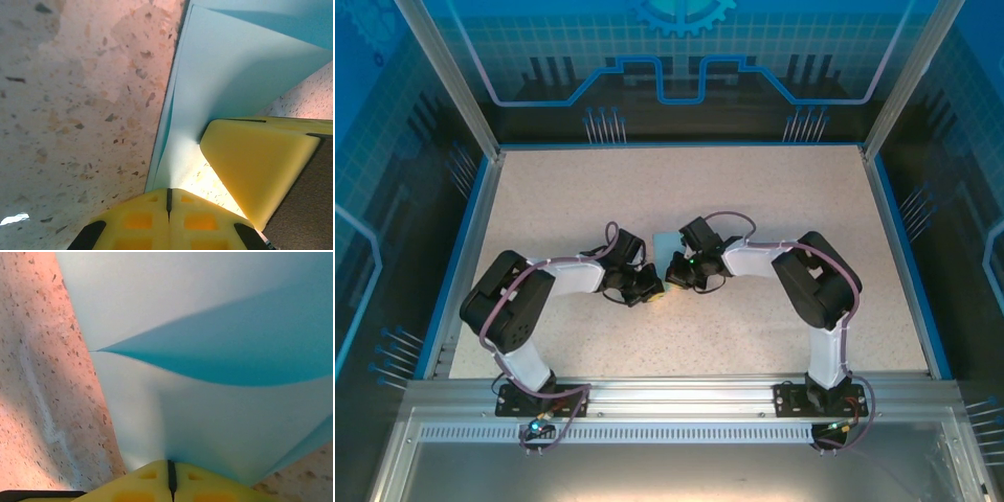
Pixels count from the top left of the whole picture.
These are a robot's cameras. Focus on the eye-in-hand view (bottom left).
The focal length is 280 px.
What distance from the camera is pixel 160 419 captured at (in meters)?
0.089

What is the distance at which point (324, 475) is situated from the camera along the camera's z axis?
61 millimetres

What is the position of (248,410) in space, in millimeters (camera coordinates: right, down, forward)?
(20, 8, 68)

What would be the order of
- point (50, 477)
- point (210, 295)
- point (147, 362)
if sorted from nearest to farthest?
1. point (210, 295)
2. point (147, 362)
3. point (50, 477)

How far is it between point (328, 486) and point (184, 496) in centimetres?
3.3

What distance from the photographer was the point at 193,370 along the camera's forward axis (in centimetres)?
7.4

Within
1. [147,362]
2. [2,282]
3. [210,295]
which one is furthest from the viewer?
[2,282]

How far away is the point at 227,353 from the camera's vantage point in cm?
6.5

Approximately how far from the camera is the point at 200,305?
0.065 metres

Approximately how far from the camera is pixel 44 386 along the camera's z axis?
0.443 ft

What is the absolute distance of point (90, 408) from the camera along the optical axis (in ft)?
0.380

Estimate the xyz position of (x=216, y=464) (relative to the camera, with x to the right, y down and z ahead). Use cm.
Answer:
(1.5, 2.5, 8.1)

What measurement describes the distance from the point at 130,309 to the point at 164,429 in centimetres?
3.9

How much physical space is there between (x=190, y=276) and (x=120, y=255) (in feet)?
0.076

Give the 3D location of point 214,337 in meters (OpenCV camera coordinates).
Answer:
(0.011, -0.009, 0.066)

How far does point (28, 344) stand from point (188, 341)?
91mm

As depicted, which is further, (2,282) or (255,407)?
(2,282)

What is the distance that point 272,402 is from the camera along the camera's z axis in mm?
63

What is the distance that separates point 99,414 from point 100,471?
3.5 cm

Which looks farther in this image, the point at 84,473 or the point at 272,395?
the point at 84,473

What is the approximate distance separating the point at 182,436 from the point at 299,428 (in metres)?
0.035

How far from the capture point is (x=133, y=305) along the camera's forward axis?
3.09 inches
